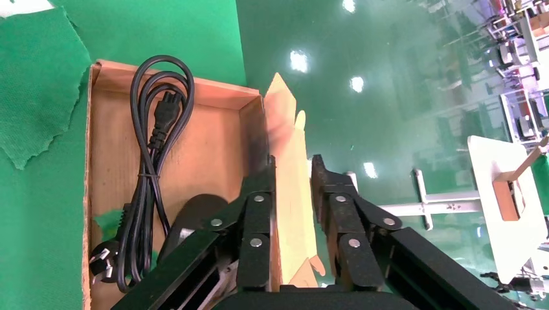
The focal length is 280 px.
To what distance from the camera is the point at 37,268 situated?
0.742ft

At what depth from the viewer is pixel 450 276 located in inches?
2.92

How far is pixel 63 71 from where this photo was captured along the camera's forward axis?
0.259 m

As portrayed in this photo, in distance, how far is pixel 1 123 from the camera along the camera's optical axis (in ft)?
0.747

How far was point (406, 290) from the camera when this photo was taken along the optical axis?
0.087m

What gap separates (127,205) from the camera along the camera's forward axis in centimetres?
25.9

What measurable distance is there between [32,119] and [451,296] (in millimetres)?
313

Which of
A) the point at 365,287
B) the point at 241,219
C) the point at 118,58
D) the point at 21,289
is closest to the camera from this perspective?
the point at 365,287

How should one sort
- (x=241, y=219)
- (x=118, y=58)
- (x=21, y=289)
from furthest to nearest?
1. (x=118, y=58)
2. (x=21, y=289)
3. (x=241, y=219)

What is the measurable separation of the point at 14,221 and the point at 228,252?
23.0cm

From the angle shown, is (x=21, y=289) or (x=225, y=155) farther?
(x=225, y=155)

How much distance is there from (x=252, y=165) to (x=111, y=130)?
0.158 m

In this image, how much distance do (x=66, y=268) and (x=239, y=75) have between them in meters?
0.289

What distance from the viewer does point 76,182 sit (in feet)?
0.829

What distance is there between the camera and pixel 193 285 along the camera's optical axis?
0.268 ft

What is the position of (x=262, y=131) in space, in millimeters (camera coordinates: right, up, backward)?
(-17, 32, -342)

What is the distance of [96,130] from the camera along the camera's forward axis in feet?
0.876

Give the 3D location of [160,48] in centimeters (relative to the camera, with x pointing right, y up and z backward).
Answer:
(-13.4, 12.9, -32.7)

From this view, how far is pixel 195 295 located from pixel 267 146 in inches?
10.31

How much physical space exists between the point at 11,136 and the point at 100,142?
62mm

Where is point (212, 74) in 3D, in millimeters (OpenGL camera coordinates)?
(-82, 108, -364)

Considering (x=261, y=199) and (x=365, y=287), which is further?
(x=261, y=199)

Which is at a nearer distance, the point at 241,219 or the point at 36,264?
the point at 241,219
